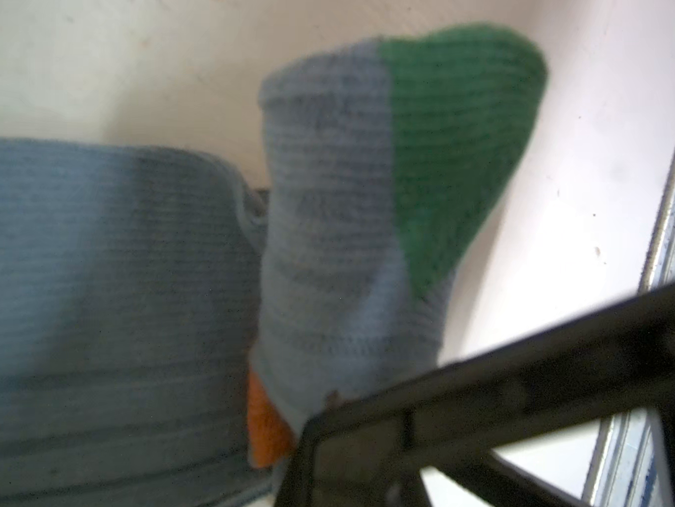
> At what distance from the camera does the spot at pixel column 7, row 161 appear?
about 2.6 inches
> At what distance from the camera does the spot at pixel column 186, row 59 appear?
about 3.1 inches
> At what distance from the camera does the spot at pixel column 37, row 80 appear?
about 2.7 inches
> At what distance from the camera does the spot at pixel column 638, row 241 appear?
about 7.0 inches
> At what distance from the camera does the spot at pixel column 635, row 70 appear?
about 6.3 inches
